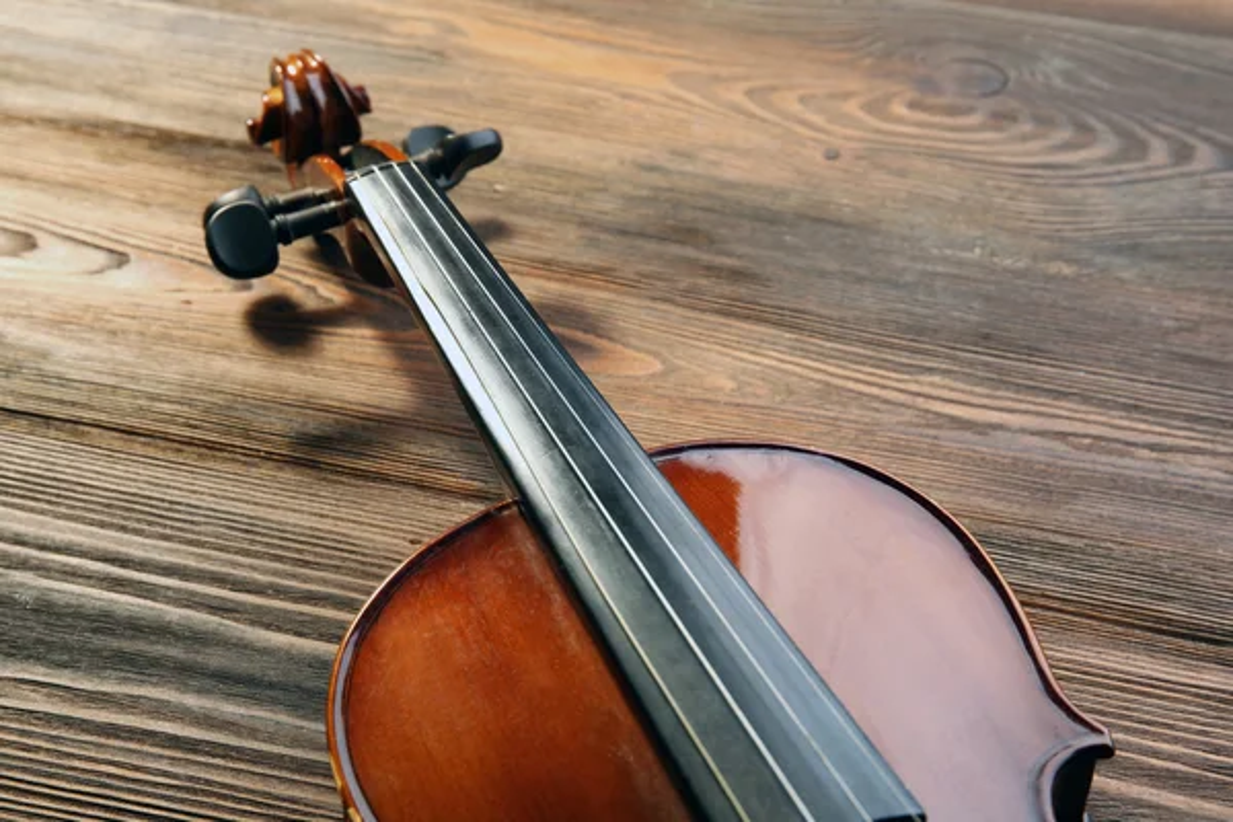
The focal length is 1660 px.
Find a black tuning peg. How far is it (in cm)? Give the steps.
Pixel: (264, 227)
Endpoints: (206, 245), (342, 202)
Apparent size = sqrt((342 - 206)**2 + (245 - 202)**2) = 143 px
Actual size ~ 4.4 cm
Depth = focal length * actual size / apparent size = 1660 * 4.4 / 143 = 51.1 cm
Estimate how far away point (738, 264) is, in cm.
56.0
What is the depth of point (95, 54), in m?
0.648
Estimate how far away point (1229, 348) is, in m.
0.531
